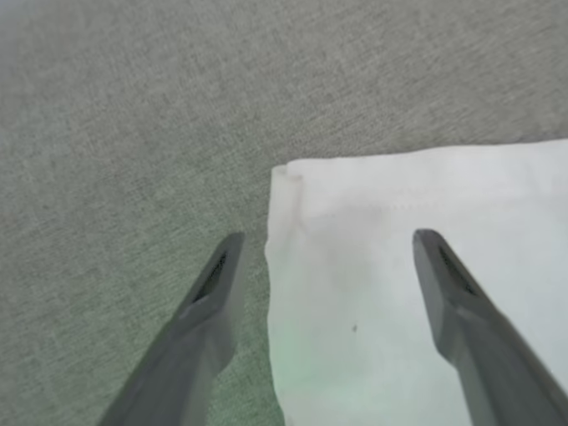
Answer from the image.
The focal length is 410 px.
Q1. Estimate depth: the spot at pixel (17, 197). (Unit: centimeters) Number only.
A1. 16.9

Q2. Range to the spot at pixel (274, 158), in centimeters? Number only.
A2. 15.3

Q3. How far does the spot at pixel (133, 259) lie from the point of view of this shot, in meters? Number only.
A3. 0.159

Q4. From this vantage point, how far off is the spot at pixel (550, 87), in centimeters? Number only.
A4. 13.7

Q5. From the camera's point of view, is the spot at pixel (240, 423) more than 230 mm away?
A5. no

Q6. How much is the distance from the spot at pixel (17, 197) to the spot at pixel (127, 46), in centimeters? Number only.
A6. 7.3

